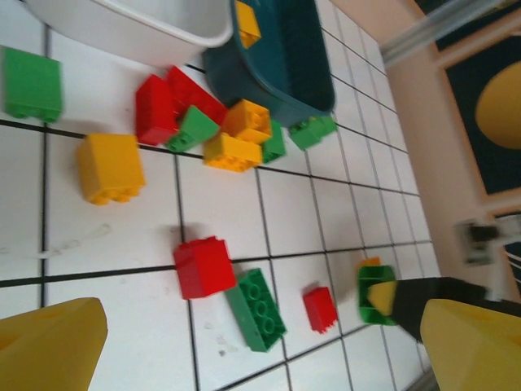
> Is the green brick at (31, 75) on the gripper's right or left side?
left
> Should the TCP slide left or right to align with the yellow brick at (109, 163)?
left
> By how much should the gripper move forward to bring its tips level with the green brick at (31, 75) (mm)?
151 mm
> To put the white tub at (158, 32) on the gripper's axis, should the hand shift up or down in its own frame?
up
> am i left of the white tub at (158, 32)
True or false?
false
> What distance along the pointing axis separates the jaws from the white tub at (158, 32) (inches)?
7.9 in
